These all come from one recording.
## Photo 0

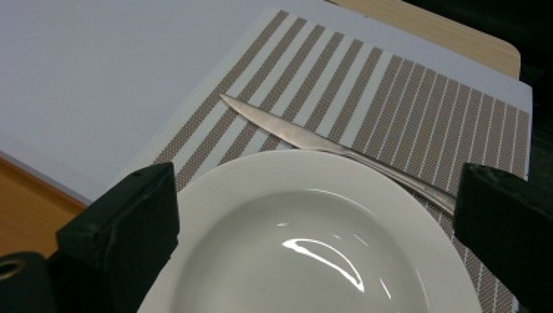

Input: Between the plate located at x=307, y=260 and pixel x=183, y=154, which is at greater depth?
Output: Pixel x=183, y=154.
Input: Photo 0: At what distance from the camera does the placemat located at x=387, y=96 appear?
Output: 311 millimeters.
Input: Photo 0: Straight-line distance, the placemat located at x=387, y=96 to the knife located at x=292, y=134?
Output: 108 millimeters.
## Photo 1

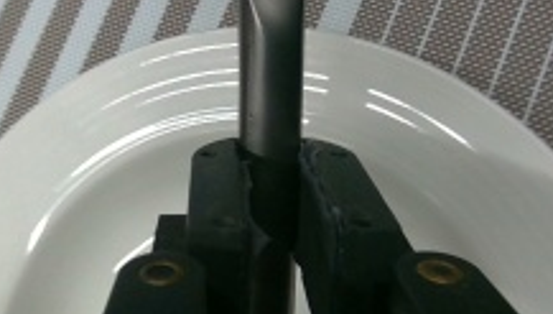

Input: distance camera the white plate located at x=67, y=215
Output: 177 millimeters.
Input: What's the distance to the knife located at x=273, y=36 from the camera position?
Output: 82 millimeters.
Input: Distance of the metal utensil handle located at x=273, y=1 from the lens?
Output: 81 millimeters.
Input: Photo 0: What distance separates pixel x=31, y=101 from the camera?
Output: 278 millimeters.
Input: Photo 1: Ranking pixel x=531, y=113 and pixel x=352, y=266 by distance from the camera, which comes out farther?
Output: Pixel x=531, y=113.
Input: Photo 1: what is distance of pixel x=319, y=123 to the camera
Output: 165 millimeters.
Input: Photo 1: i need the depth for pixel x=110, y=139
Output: 172 millimeters.
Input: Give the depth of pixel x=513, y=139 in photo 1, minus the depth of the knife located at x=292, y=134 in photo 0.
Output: -129 millimeters.
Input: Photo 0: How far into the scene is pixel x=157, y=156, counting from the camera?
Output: 259 millimeters.
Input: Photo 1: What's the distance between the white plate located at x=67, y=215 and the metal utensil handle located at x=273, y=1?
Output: 125 millimeters.
